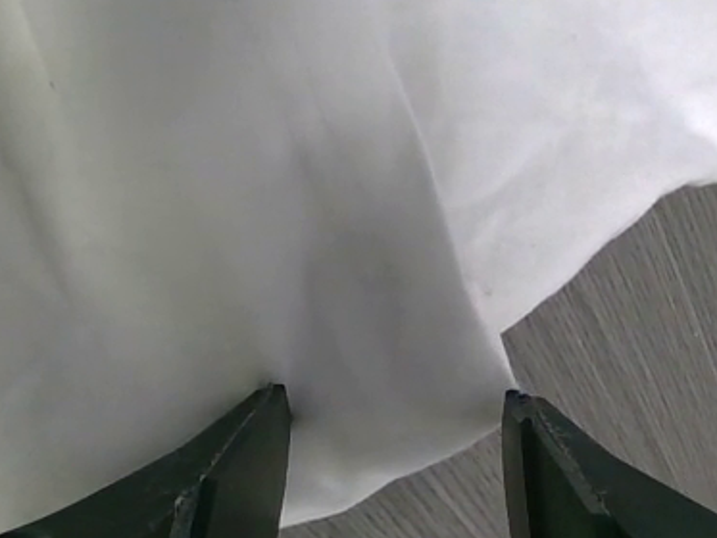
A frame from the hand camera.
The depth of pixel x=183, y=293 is 14.0 cm.
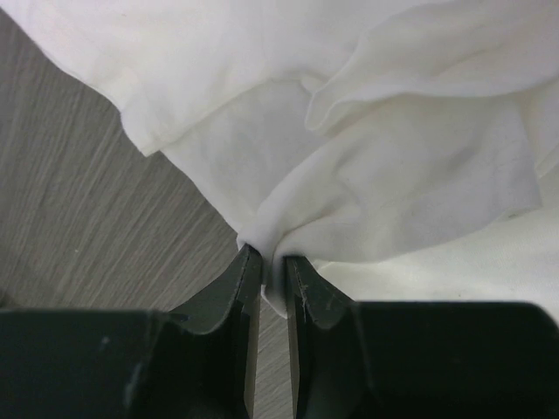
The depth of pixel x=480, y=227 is 14.1 cm.
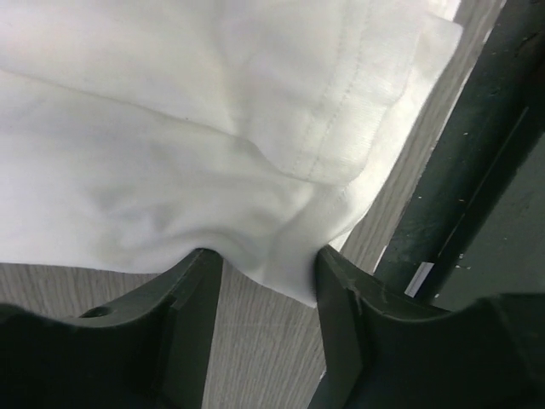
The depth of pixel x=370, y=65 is 9.1 cm.
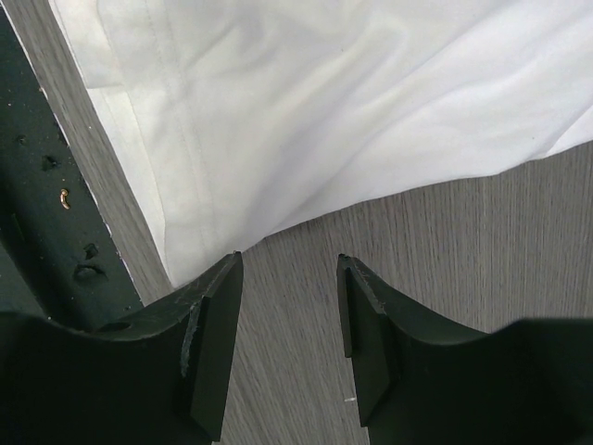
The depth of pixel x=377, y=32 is 15.3 cm.
